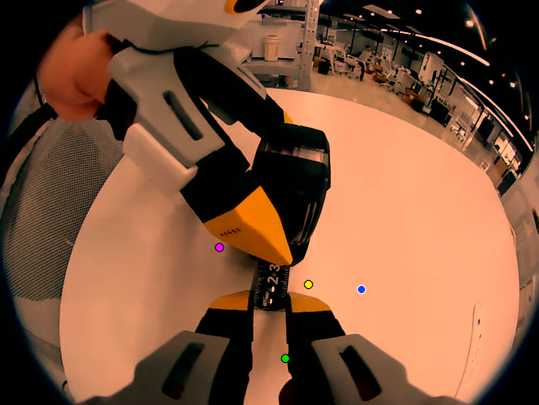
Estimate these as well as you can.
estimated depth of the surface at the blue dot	128 millimeters
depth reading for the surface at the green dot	98 millimeters
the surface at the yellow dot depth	131 millimeters
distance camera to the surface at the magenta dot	145 millimeters
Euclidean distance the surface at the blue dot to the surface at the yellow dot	48 millimeters
